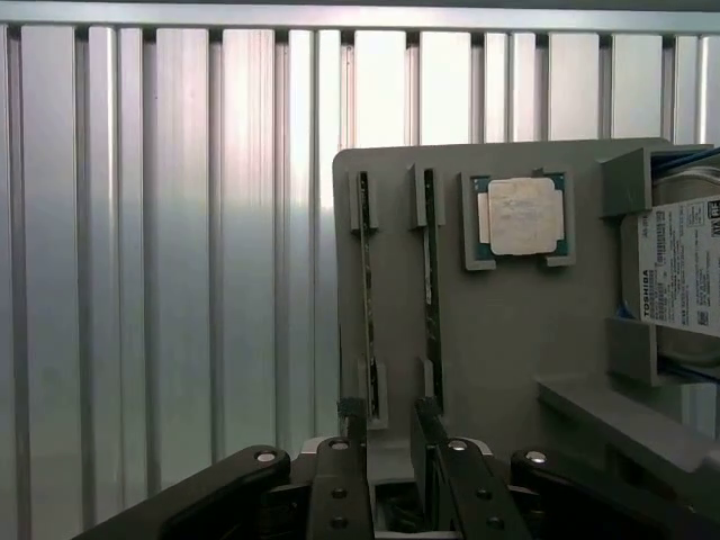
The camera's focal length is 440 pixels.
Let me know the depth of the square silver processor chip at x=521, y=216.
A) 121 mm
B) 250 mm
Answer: B)
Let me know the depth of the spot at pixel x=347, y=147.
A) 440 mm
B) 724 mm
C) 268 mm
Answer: C)
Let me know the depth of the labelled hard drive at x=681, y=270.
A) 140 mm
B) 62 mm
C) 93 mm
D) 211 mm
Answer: D)
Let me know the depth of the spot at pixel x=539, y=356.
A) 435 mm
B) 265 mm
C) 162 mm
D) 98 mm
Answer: B)
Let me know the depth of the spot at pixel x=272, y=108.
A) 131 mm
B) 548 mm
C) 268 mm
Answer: C)
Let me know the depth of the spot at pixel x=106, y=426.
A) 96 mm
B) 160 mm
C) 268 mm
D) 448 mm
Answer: C)
